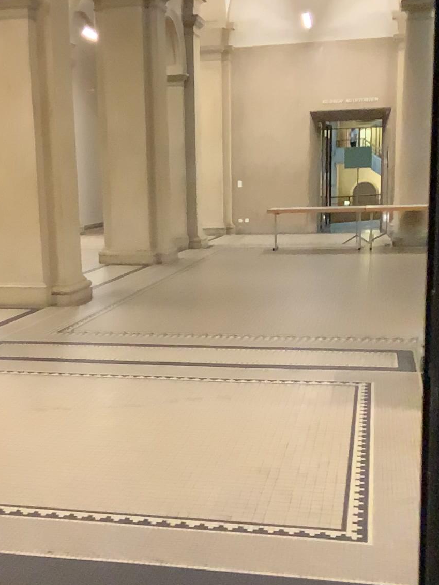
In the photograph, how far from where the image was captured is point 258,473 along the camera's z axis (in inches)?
150

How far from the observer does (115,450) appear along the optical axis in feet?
13.6

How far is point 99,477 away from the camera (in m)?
3.77

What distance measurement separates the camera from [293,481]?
12.1 feet

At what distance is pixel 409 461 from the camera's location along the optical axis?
155 inches
